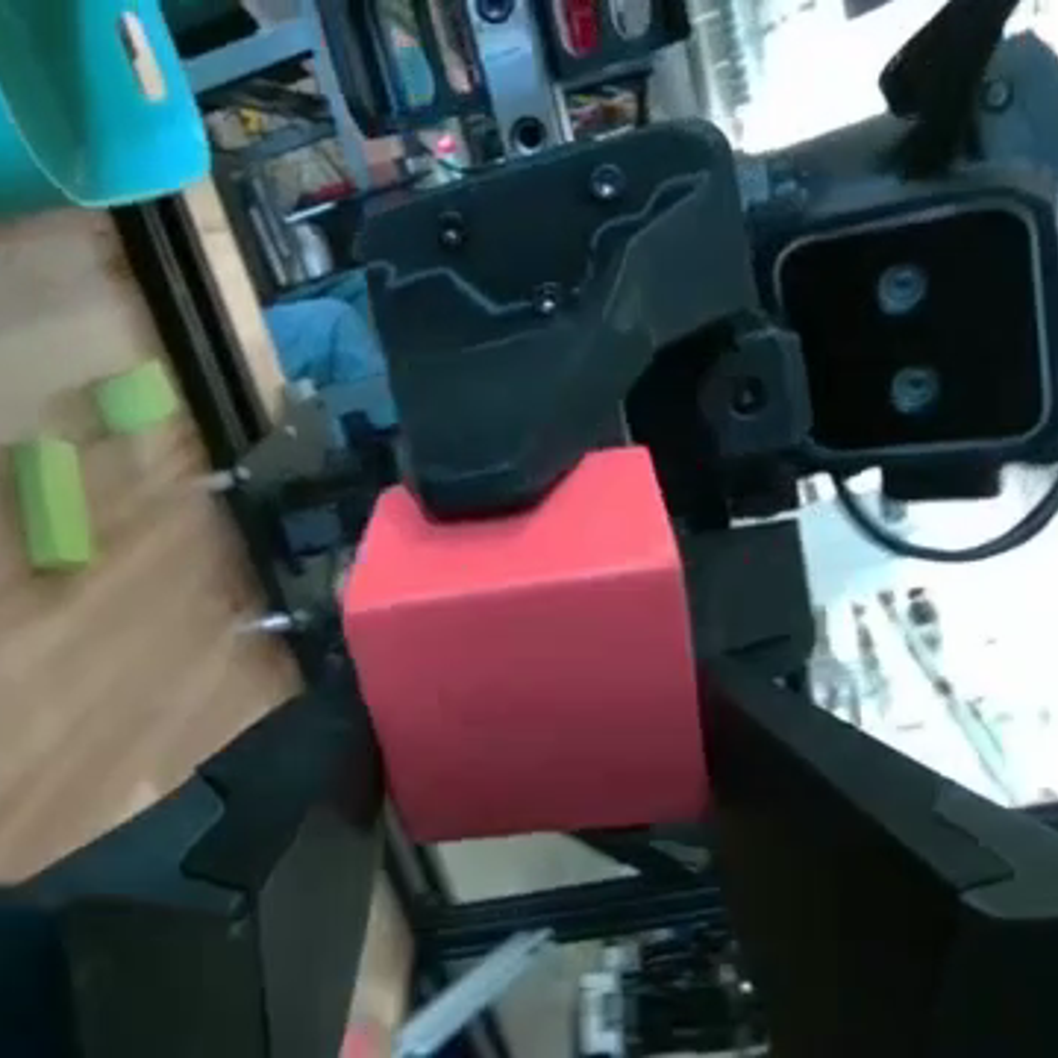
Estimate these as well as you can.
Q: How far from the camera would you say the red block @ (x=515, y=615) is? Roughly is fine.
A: Approx. 91 mm.
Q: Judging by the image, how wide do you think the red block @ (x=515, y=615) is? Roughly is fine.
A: Approx. 33 mm.
